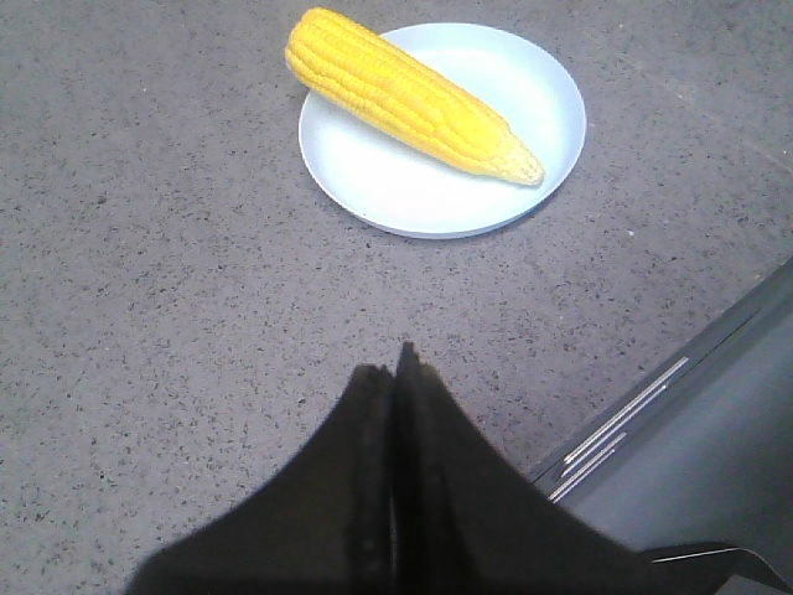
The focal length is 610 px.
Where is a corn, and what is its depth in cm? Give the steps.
Position in the image: (353, 67)
Edge pixels: (293, 31), (540, 179)
Size in pixels = √((540 - 293)² + (179 - 31)²) = 288 px
Actual size ≈ 17.8 cm
Distance from the camera = focal length · actual size / size in pixels = 610 · 17.8 / 288 = 37.7 cm
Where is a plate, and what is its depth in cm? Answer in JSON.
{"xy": [398, 189], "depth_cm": 38.4}
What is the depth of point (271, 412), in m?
0.319
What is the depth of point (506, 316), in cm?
33.7
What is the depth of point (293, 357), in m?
0.334
